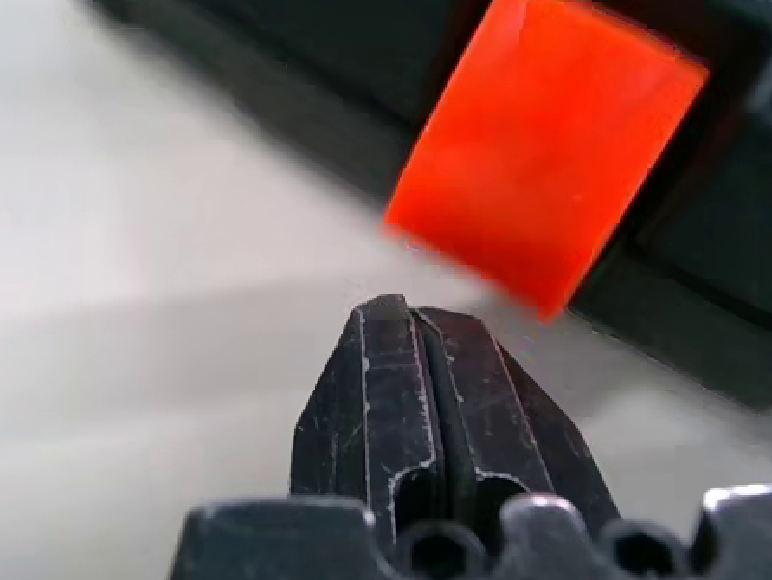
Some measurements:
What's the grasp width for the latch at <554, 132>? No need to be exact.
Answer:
3cm
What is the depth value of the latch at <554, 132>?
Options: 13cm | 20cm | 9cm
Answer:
9cm
